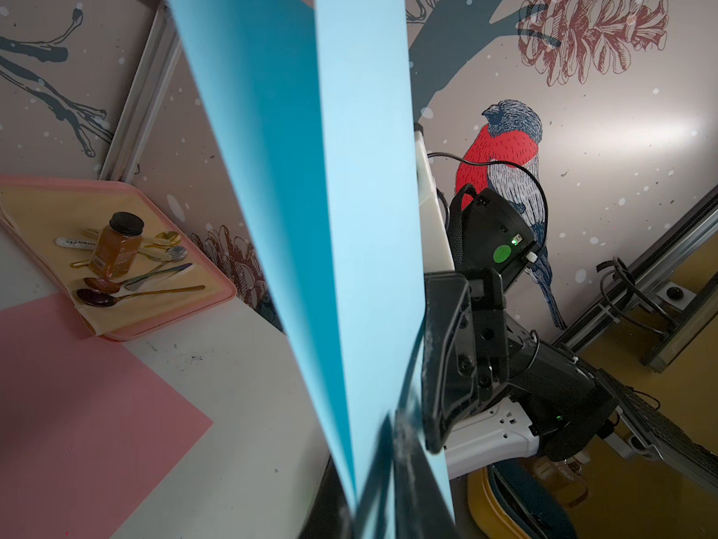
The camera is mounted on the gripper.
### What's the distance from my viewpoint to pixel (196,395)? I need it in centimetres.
~49.4 cm

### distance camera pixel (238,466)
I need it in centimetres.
~45.3 cm

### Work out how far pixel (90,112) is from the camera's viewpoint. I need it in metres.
~0.646 m

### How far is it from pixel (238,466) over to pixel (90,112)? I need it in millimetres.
~708 mm

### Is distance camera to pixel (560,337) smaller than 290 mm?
nope

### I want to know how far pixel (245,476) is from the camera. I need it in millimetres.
~449 mm

